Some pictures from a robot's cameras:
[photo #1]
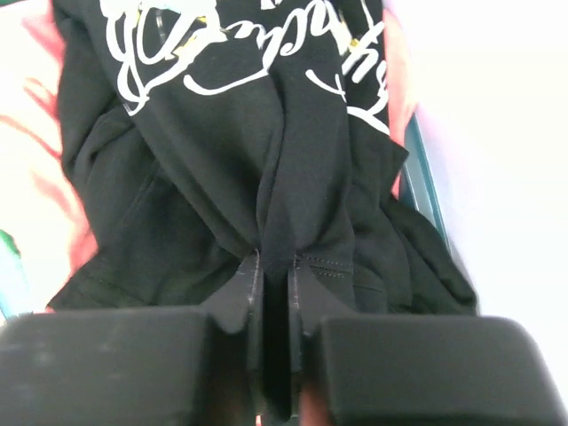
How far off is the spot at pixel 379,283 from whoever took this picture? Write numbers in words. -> sixteen centimetres
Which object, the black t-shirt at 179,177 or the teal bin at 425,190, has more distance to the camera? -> the teal bin
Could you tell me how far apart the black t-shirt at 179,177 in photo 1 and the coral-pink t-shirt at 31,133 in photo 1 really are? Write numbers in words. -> seven centimetres
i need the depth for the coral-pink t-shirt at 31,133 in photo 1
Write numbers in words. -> fifteen centimetres
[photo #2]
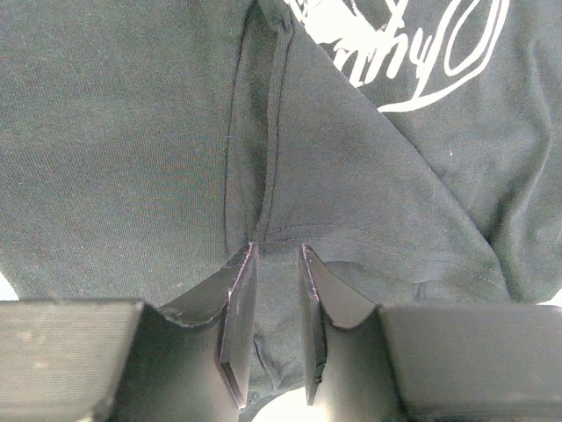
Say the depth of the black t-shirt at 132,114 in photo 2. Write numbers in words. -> twelve centimetres
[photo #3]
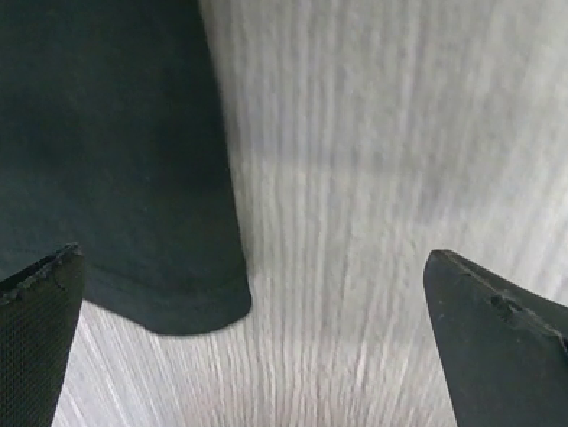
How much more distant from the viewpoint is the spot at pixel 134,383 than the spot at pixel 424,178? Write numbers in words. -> eleven centimetres
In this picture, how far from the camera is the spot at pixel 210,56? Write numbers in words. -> thirteen centimetres
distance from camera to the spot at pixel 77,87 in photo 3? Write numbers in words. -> fourteen centimetres
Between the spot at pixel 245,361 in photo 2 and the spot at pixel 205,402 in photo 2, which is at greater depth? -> the spot at pixel 245,361 in photo 2
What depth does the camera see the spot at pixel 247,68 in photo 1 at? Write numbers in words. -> fourteen centimetres
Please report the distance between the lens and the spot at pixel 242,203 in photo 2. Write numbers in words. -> fifteen centimetres
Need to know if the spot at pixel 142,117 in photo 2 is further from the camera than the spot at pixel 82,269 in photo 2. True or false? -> false
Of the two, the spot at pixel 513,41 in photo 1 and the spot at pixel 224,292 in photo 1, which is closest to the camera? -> the spot at pixel 224,292 in photo 1
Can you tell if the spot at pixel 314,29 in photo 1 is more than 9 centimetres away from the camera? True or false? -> true
